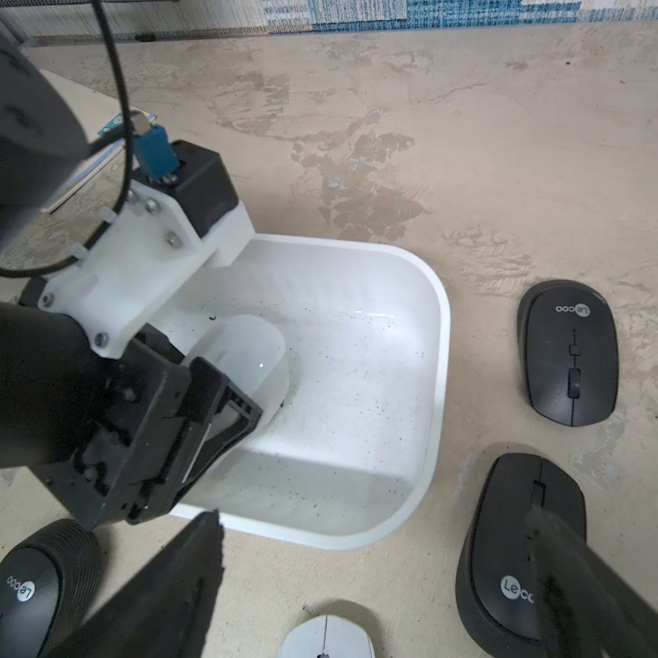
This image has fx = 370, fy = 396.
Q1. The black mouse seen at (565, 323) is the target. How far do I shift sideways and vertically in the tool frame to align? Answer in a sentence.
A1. To line the gripper up with the black mouse seen at (565, 323) in its own frame, it should move 0.125 m right and 0.021 m down.

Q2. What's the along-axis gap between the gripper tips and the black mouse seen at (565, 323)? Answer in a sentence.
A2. Along where the gripper points, the separation between its tips and the black mouse seen at (565, 323) is 0.159 m.

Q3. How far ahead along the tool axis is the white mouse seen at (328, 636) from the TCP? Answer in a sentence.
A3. The along-axis distance from the fingertips to the white mouse seen at (328, 636) works out to 0.049 m.

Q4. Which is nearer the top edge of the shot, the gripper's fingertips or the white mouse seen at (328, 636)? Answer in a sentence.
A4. The gripper's fingertips are closer to the top edge than the white mouse seen at (328, 636).

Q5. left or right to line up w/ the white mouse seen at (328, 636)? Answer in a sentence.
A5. To reach the white mouse seen at (328, 636), the hand has to go left.

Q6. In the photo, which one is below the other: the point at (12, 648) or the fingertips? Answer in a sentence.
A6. The point at (12, 648) appears below the fingertips in the photo.

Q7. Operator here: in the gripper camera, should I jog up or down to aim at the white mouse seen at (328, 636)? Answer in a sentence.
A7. As shown by the wrist cam, the gripper reaches the white mouse seen at (328, 636) in aim by moving down.

